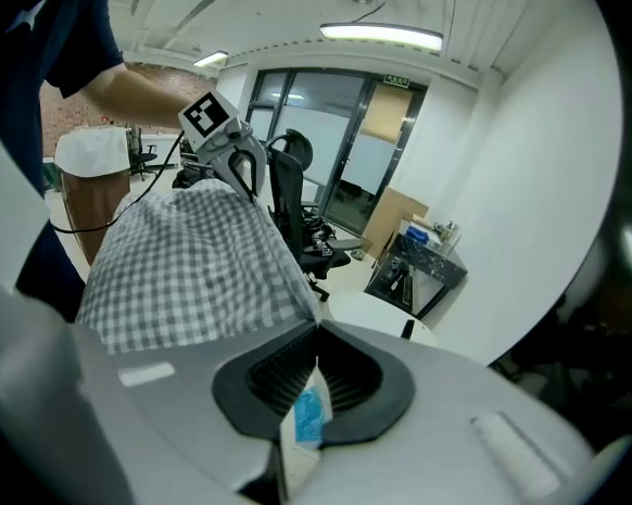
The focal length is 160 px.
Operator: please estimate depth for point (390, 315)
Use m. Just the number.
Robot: 0.86
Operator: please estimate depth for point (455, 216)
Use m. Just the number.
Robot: 1.26
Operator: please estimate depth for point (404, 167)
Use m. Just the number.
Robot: 1.81
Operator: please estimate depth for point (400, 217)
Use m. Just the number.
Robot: 2.01
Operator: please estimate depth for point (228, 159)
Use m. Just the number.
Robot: 0.24
